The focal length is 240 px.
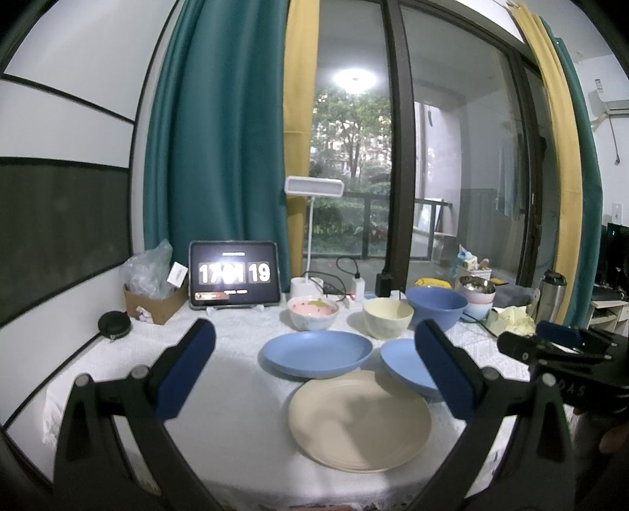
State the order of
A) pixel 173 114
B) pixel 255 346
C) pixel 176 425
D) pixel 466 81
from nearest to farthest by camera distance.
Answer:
1. pixel 176 425
2. pixel 255 346
3. pixel 173 114
4. pixel 466 81

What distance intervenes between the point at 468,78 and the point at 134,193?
54.26 inches

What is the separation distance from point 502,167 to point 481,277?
0.65m

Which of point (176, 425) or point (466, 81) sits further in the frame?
point (466, 81)

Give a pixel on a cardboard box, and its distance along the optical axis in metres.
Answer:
(153, 302), 0.446 metres

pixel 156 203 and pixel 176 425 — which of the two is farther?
pixel 156 203

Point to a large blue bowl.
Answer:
[436,306]

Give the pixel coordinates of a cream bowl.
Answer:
[387,316]

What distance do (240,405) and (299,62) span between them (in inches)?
32.23

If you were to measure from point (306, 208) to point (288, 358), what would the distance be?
418 mm

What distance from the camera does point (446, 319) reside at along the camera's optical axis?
1.517 ft

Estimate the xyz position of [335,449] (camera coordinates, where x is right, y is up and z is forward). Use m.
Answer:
(0.028, -0.239, 0.221)

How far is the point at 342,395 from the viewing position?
0.33m

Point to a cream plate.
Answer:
[359, 418]

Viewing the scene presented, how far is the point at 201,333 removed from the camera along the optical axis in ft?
0.30

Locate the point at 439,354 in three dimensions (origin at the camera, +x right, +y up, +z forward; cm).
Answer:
(5.1, -4.1, 8.1)

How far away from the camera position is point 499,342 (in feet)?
0.46

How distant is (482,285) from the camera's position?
21.69 inches

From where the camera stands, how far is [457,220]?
853 millimetres

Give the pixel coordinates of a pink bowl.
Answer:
(312, 313)

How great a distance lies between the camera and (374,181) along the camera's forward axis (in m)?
0.81

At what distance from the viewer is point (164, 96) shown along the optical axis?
1.589 ft
